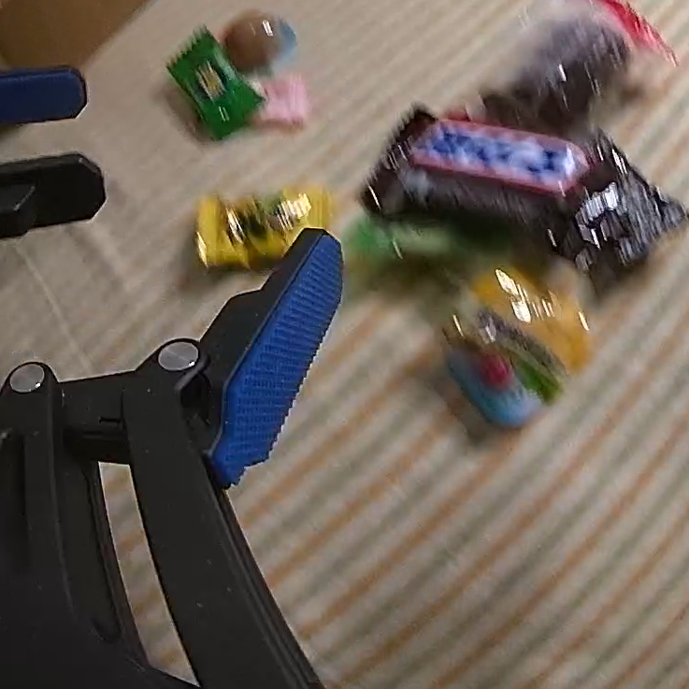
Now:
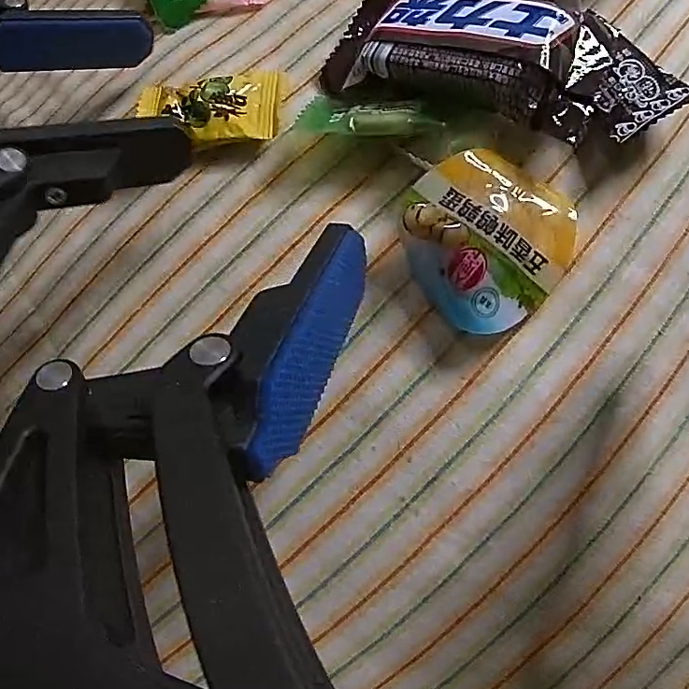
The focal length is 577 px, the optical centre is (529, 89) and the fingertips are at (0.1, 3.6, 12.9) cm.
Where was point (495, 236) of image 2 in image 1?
[518, 341]
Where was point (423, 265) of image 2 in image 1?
[460, 366]
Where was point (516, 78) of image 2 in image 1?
[537, 213]
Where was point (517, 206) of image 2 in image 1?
[536, 314]
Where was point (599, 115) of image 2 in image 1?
[606, 237]
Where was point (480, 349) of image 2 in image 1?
[509, 432]
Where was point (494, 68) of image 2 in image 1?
[517, 202]
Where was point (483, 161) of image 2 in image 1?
[508, 275]
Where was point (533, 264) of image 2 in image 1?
[550, 363]
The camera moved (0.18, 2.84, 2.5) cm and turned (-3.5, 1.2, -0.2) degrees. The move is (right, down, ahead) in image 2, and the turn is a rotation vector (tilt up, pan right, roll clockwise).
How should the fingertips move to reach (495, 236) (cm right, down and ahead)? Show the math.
In image 1: (518, 341)
Lens distortion: too large to triangulate
Depth by eye: about 12.7 cm
Right of the camera = (x - centre x) * depth / focal length = (495 - 529) * 12.7 / 577 = -0.7 cm
Down from the camera = (y - centre y) * depth / focal length = (236 - 89) * 12.7 / 577 = 3.2 cm
From the fingertips = (right, down, depth) - fingertips = (-0.7, 3.2, 12.7) - (0.1, 3.6, 12.9) = (-0.8, -0.4, -0.2) cm
Between the fingers? yes
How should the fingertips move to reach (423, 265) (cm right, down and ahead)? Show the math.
In image 1: (460, 366)
Lens distortion: too large to triangulate
Depth by eye: about 12.7 cm
Right of the camera = (x - centre x) * depth / focal length = (423 - 529) * 12.7 / 577 = -2.3 cm
Down from the camera = (y - centre y) * depth / focal length = (265 - 89) * 12.7 / 577 = 3.9 cm
From the fingertips = (right, down, depth) - fingertips = (-2.3, 3.9, 12.7) - (0.1, 3.6, 12.9) = (-2.4, 0.3, -0.2) cm
Between the fingers? maybe
